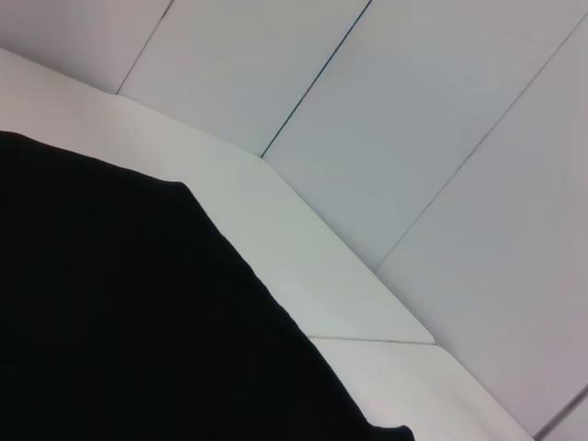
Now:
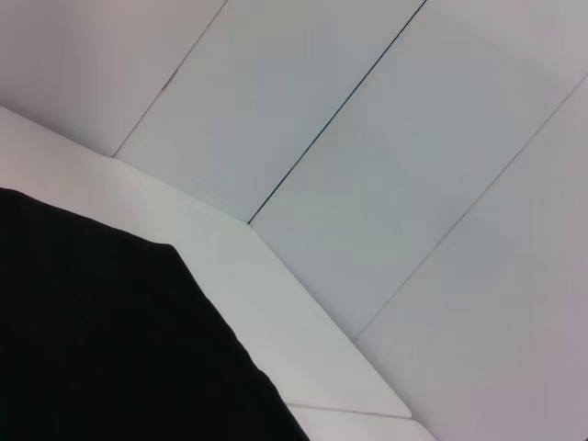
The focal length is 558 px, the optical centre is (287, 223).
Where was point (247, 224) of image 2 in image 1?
[260, 157]
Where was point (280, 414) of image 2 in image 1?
[301, 347]
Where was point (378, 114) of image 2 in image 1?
[392, 32]
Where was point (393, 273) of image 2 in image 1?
[412, 200]
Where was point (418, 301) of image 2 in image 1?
[438, 228]
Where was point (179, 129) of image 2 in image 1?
[183, 60]
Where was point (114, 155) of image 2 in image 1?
[117, 92]
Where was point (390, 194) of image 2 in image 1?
[408, 118]
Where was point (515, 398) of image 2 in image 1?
[540, 320]
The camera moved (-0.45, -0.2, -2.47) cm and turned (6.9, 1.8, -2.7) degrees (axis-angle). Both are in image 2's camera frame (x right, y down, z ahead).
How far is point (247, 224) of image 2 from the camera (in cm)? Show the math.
Same point in image 1: (260, 157)
Lens distortion: small
With the camera's turn undone = (260, 157) rotated by (-6.9, -1.8, 2.7) degrees = (244, 223)
Disparity in x = 244 − 247 = -3 px, too small to triangulate
Depth ≈ 127.2 cm
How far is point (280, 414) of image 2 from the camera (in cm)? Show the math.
Same point in image 1: (301, 347)
Lens distortion: small
With the camera's turn undone = (301, 347) rotated by (-6.9, -1.8, 2.7) degrees = (276, 420)
Disparity in y = 420 − 414 = 6 px, too small to triangulate
Depth ≈ 60.0 cm
